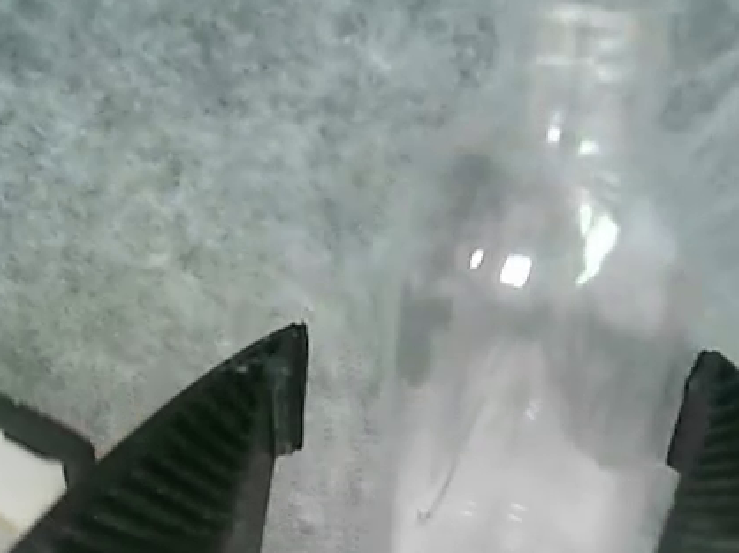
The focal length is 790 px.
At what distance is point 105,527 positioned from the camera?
0.296 feet

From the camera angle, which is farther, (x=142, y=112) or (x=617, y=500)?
(x=617, y=500)

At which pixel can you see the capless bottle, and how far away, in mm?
(577,140), 117 mm

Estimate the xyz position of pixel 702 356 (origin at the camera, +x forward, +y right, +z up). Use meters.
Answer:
(0.135, 0.056, -0.013)

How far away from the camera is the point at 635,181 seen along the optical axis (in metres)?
0.120

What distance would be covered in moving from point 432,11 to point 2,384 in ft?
0.426

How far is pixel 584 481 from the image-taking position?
16.3 cm

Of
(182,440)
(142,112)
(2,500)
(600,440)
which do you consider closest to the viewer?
(182,440)

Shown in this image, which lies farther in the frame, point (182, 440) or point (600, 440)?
point (600, 440)

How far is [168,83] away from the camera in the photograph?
0.125 m

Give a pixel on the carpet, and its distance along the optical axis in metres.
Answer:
[75,15], 0.121 metres

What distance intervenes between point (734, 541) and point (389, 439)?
0.088m

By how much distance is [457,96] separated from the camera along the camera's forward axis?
117 millimetres

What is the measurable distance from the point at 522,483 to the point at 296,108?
0.302ft

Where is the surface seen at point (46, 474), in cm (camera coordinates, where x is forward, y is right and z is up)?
(18.9, -7.4, -4.5)

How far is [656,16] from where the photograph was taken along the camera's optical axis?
0.104 metres

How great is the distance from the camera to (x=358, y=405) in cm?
16.3

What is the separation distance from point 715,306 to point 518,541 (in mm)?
75

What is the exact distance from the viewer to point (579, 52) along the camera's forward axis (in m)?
0.109
